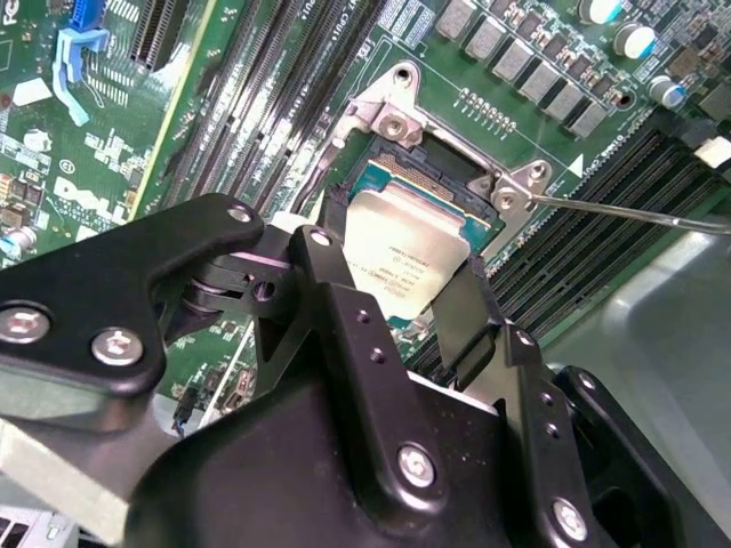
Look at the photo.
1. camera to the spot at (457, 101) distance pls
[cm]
14.1cm
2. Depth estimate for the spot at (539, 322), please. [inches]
7.5in
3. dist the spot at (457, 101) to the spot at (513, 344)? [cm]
7.7cm
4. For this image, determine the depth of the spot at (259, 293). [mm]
107mm
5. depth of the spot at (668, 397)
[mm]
148mm
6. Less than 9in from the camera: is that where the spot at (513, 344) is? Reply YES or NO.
YES
